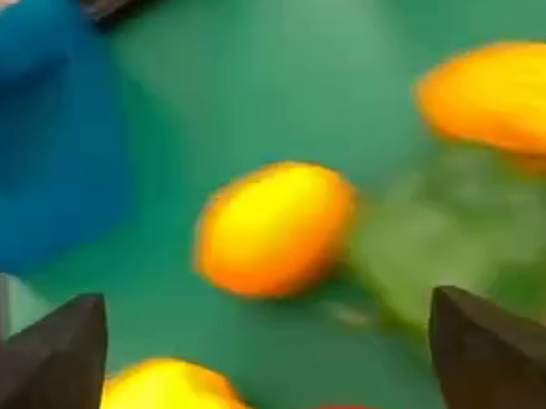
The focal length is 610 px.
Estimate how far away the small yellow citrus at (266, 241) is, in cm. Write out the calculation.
Real size ≈ 6.5 cm
Edges: (245, 295), (298, 163)
Apparent size = √((298 − 245)² + (295 − 163)²) = 142 px
Depth = focal length × real size / apparent size = 610 × 6.5 / 142 = 27.9 cm
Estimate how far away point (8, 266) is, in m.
0.388
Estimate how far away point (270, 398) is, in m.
0.284
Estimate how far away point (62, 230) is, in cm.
37.1
